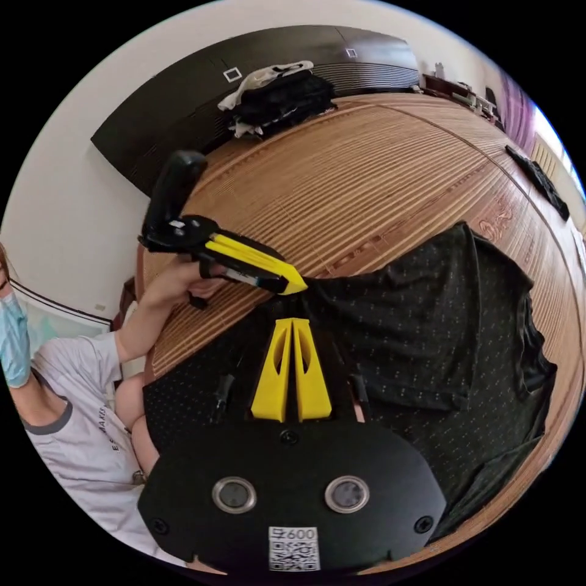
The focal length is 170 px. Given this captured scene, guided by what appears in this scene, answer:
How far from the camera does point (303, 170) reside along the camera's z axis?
1.139 feet

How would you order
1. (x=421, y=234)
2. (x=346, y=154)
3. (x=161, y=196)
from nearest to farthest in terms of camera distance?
(x=161, y=196)
(x=421, y=234)
(x=346, y=154)

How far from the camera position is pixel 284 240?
30.0 centimetres

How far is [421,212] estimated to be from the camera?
9.11 inches

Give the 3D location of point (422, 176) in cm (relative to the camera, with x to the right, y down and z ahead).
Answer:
(27.7, -26.4, 24.4)

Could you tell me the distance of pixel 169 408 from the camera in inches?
10.13

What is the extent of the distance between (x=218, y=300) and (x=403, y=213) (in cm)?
37.2

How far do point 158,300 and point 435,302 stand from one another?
0.425m

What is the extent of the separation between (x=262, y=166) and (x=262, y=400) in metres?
0.549

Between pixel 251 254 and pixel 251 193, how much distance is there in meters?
0.262

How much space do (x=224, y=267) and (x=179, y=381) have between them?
25.5 centimetres

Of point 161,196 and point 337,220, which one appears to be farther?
point 337,220

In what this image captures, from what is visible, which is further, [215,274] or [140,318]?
[140,318]

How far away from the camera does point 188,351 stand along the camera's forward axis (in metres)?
0.288

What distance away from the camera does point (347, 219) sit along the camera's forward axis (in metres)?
0.275

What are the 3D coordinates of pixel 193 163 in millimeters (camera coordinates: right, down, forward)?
(-111, -153, 135)

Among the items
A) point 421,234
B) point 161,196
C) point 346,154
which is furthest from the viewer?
point 346,154

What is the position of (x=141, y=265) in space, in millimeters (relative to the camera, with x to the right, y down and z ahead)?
(-525, -117, 448)

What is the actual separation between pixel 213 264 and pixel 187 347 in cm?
20.3

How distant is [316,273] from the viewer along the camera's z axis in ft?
0.863

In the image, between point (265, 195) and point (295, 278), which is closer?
point (295, 278)

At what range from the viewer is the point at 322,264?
0.264m

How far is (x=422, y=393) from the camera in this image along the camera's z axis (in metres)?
0.156
